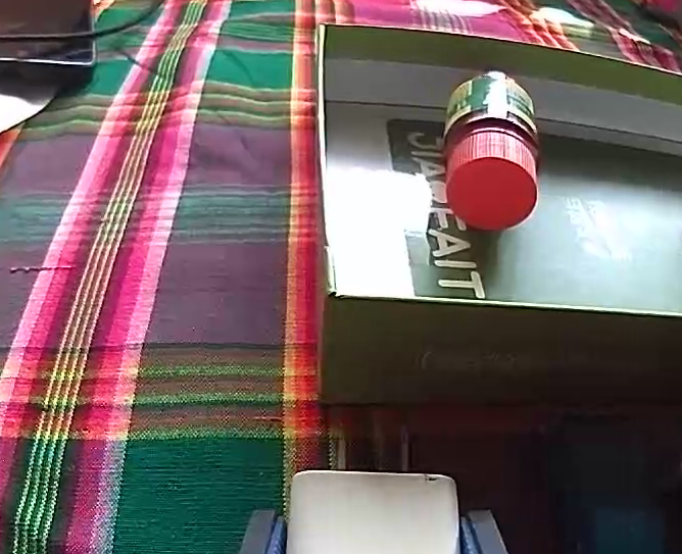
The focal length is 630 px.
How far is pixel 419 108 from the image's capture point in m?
0.246

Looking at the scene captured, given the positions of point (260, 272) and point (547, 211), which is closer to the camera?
point (260, 272)

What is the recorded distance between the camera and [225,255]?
0.182 meters

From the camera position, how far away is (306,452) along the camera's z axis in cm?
13.8

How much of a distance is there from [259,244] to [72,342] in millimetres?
61

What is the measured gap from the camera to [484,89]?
20.3cm

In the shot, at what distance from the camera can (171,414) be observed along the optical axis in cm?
14.3

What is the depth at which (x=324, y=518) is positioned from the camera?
0.108m

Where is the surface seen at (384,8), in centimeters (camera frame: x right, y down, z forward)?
(2.3, -15.2, 33.2)

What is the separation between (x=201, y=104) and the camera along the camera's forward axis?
23.8 cm

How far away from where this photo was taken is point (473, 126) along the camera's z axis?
0.623 feet

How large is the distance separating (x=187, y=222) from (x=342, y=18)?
176 millimetres

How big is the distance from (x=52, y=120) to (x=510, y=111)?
6.94 inches

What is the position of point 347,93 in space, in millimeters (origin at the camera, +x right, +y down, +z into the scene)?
(2, -73, 243)

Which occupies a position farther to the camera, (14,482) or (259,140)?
(259,140)

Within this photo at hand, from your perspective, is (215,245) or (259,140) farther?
(259,140)

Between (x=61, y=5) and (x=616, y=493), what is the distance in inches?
13.40
